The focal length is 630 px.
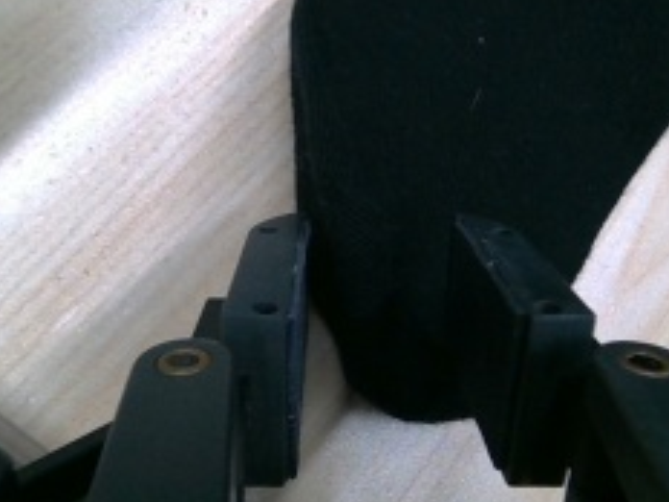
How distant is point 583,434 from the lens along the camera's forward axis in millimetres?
74

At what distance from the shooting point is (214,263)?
0.112 metres

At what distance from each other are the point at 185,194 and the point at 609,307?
9.3 centimetres

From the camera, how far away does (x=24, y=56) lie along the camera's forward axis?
0.358 ft

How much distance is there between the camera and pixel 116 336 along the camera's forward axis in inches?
4.14

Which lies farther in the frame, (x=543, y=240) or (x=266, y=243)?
(x=543, y=240)

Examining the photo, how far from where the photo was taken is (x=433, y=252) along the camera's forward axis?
0.111 m

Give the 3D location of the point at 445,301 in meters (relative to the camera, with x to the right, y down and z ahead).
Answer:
(0.019, 0.009, 0.105)

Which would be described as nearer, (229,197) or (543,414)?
(543,414)

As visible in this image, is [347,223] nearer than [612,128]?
Yes

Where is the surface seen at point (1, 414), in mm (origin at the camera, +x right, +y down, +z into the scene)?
(-53, 26, 98)

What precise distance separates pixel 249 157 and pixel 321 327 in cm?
3.6

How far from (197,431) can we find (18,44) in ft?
0.274

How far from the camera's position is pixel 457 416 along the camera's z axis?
0.375 feet

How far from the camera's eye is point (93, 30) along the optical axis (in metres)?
0.114

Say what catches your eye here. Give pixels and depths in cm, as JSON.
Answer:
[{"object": "sock", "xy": [474, 139], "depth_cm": 11.9}]

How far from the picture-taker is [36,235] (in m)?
0.104

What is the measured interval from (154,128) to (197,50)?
0.058 feet
